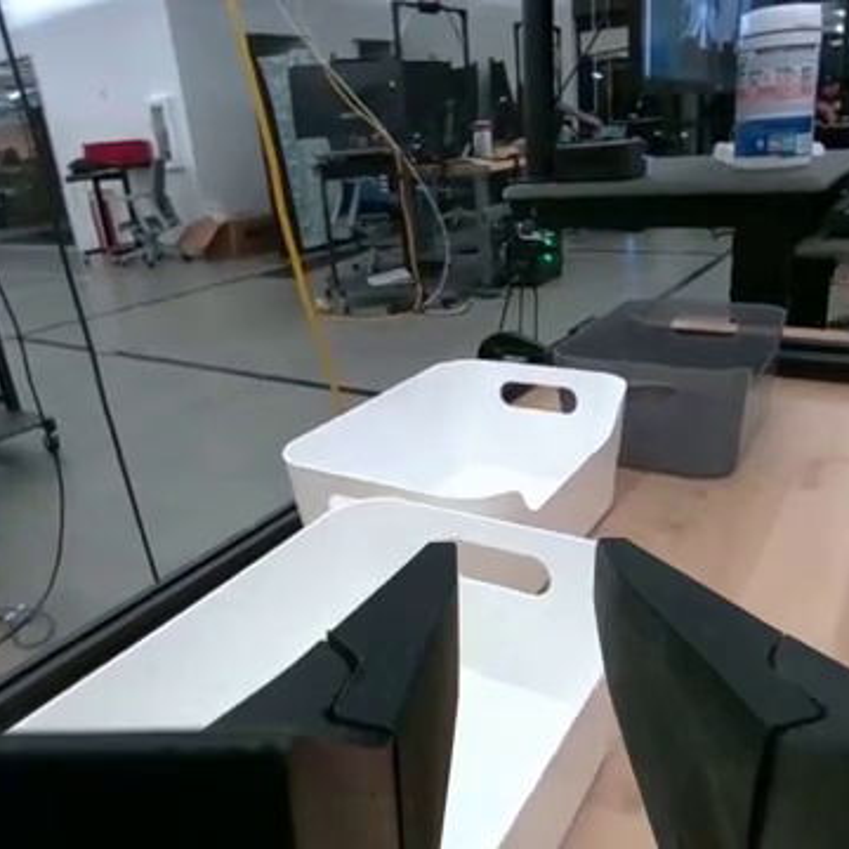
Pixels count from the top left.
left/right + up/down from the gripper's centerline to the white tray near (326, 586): That's 64 mm to the left and 121 mm down.
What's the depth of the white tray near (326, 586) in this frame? Approximately 332 mm.
